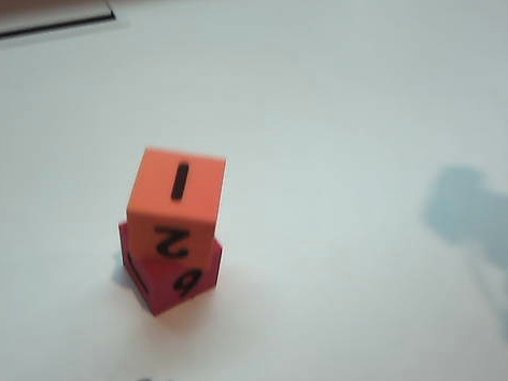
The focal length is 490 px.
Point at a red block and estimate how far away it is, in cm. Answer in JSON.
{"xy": [166, 283], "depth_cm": 31.1}
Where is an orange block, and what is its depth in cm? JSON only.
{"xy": [172, 206], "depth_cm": 27.1}
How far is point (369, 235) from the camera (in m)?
0.392
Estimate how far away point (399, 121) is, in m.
0.485
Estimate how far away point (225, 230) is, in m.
0.386
